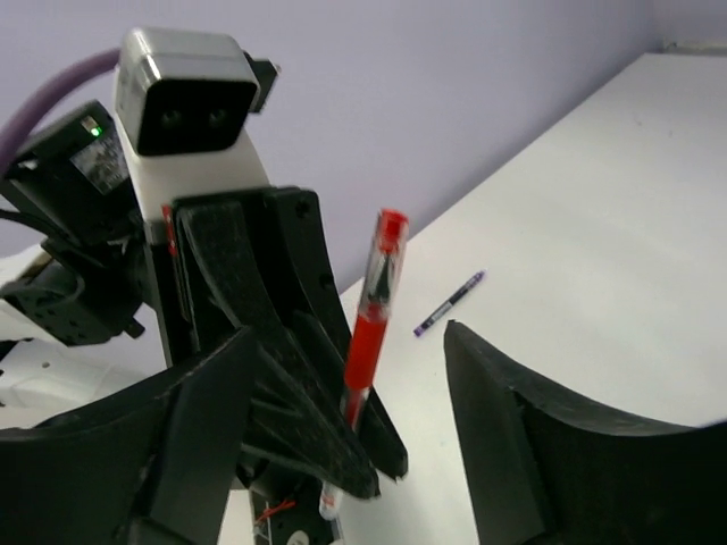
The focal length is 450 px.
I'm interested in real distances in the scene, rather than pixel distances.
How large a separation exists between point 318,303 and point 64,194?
13.6cm

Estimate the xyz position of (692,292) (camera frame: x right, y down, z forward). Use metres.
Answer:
(0.286, 0.015, 0.389)

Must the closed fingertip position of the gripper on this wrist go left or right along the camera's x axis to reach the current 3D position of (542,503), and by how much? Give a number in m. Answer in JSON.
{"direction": "right", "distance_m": 0.032}

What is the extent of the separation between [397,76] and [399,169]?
132mm

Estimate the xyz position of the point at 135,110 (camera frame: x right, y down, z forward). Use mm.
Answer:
(-80, -57, 154)

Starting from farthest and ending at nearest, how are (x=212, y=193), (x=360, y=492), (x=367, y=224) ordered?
1. (x=367, y=224)
2. (x=212, y=193)
3. (x=360, y=492)

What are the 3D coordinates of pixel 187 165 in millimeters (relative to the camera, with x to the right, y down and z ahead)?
(-71, -44, 179)

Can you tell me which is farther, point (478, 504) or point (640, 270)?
point (640, 270)

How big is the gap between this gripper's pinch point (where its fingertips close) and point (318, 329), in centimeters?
3.2

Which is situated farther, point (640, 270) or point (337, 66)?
point (337, 66)

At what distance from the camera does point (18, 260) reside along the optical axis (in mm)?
312

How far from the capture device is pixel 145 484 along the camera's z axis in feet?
0.247

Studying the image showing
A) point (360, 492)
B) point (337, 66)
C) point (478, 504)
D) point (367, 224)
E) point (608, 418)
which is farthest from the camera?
point (367, 224)

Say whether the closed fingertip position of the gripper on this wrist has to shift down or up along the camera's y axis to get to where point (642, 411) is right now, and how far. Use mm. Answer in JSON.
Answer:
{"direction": "down", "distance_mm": 87}

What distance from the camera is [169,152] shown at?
174mm

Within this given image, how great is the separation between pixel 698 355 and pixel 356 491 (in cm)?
33.4

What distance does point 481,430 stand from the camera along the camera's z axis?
0.341ft

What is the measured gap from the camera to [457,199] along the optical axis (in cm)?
73.2

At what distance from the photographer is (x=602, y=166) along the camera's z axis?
1.861 ft

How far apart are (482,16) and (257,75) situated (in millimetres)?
551

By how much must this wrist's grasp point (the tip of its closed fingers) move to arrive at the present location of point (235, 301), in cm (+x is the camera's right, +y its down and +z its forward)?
(-4.2, -1.0, 1.2)

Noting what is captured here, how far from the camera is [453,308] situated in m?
0.556

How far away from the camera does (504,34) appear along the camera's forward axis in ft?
2.052

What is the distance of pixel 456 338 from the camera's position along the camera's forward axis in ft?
0.429

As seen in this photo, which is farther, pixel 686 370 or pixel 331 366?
pixel 686 370

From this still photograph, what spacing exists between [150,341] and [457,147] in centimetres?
57.1

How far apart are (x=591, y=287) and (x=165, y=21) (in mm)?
558
